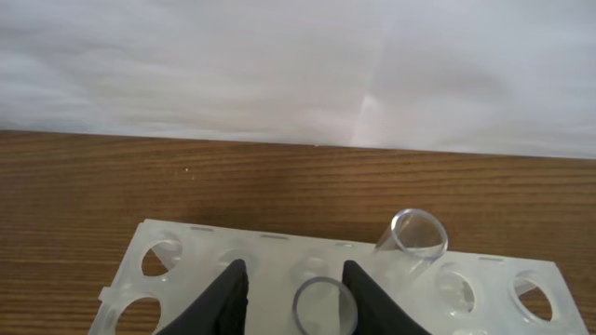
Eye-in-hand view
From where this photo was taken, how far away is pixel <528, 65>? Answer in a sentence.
In camera coordinates, pixel <528, 65> has a depth of 8.6 inches.
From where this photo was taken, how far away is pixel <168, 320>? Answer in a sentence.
In camera coordinates, pixel <168, 320> has a depth of 4.3 inches.
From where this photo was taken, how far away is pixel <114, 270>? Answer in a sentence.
In camera coordinates, pixel <114, 270> has a depth of 8.3 inches.
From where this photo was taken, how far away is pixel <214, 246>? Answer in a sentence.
In camera coordinates, pixel <214, 246> has a depth of 5.0 inches.
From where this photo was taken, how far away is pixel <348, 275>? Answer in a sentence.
In camera coordinates, pixel <348, 275> has a depth of 3.4 inches.
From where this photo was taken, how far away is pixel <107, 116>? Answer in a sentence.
In camera coordinates, pixel <107, 116> has a depth of 11.0 inches.
